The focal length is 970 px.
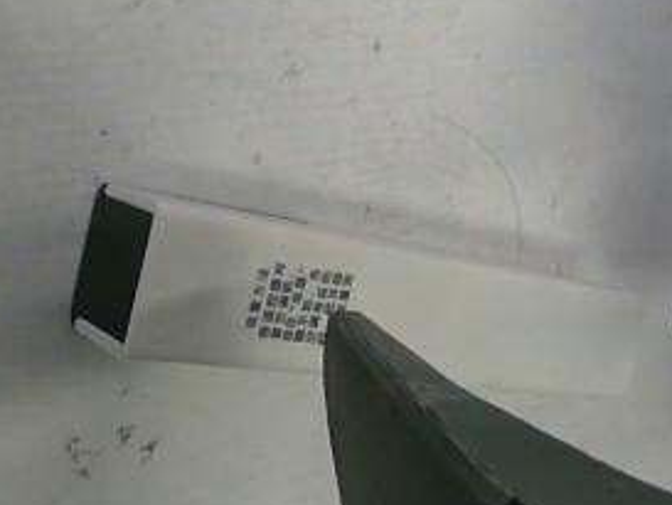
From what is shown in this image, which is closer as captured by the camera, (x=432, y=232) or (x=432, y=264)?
(x=432, y=264)

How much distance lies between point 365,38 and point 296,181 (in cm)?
3.6

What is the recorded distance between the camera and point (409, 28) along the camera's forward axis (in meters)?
0.226

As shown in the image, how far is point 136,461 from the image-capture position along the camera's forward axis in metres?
0.203

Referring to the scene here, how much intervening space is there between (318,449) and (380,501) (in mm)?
128

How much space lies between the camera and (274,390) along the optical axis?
0.224 metres

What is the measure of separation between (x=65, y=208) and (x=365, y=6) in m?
0.082

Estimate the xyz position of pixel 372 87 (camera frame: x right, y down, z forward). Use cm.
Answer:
(0.8, -3.7, 22.3)

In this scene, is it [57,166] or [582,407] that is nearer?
[57,166]

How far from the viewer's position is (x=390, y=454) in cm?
10.6

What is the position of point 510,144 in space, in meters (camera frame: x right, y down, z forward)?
(0.043, -0.028, 0.256)

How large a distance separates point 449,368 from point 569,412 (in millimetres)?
89

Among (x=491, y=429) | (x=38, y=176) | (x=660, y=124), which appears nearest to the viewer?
(x=491, y=429)

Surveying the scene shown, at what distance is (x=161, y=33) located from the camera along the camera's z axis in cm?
18.5

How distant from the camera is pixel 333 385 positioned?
141mm

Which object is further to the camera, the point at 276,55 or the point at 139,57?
the point at 276,55

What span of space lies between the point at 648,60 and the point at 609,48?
0.018 metres

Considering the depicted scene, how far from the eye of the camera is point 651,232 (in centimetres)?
30.3

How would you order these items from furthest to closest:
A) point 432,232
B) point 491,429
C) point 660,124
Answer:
point 660,124 > point 432,232 > point 491,429

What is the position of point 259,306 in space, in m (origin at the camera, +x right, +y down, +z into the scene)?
(-0.015, 0.010, 0.183)

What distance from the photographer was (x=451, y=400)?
107 millimetres

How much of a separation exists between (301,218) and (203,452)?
0.056 metres

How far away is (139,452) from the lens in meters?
0.203
